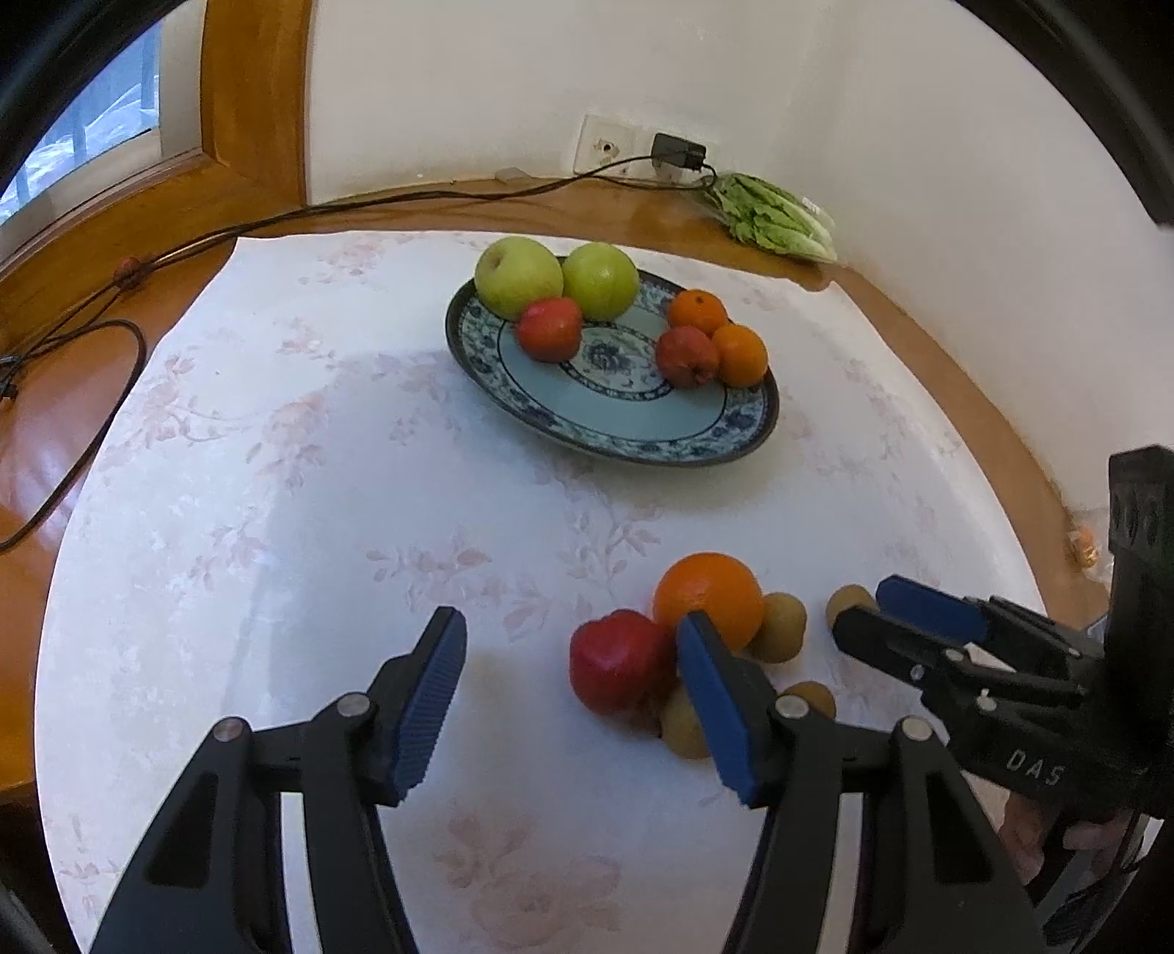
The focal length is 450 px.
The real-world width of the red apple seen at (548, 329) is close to 3.1 cm.
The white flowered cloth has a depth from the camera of 15.1 cm.
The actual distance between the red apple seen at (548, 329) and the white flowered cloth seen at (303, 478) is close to 12.2 cm.
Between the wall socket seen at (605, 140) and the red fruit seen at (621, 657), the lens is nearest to the red fruit.
